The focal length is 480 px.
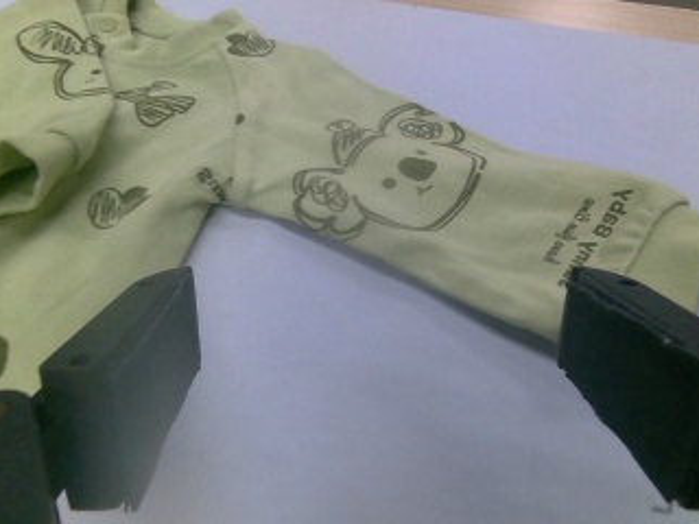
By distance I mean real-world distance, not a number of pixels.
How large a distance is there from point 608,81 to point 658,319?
0.217 m

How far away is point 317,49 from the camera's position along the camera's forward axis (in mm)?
254

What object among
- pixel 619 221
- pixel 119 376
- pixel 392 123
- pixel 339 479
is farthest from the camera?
pixel 392 123

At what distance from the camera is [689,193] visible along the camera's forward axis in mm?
197

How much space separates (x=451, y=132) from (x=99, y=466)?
0.646 ft

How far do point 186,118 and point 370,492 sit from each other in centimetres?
18.5

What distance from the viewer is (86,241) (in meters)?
0.180

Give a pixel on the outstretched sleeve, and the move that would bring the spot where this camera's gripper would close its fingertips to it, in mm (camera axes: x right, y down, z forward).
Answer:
(486, 206), offset (48, -28, 76)

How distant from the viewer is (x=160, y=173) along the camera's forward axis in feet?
0.662

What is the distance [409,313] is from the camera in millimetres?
164

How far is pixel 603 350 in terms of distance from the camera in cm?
8.5

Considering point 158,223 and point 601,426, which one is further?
point 158,223

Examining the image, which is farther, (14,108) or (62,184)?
(14,108)

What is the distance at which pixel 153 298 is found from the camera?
0.084 metres

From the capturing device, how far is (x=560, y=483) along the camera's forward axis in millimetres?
130

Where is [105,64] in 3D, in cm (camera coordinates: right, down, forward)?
(-13.1, -10.7, 25.1)

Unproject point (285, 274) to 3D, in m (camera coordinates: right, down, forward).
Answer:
(-0.024, 0.004, 0.174)

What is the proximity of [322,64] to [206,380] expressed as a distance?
0.174 meters
